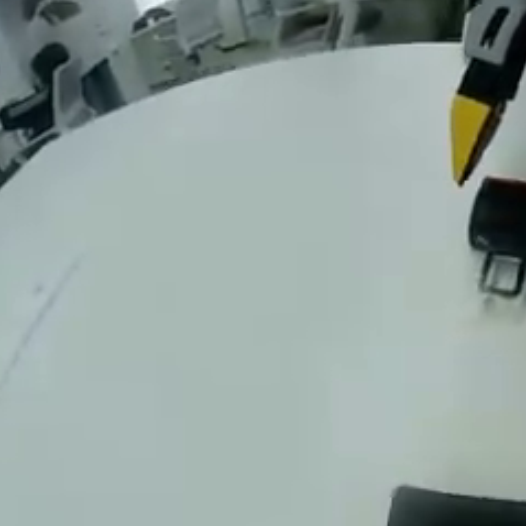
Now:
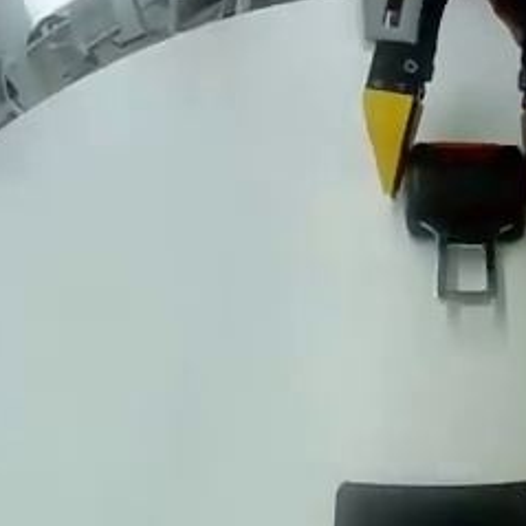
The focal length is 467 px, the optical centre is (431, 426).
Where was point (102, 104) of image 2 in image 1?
[214, 115]
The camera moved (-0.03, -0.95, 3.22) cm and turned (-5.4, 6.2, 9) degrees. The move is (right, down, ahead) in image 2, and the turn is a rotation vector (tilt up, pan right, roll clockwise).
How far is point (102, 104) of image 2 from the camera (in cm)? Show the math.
In image 1: (214, 115)
Lens distortion: too large to triangulate
Depth by eye ≈ 29.7 cm
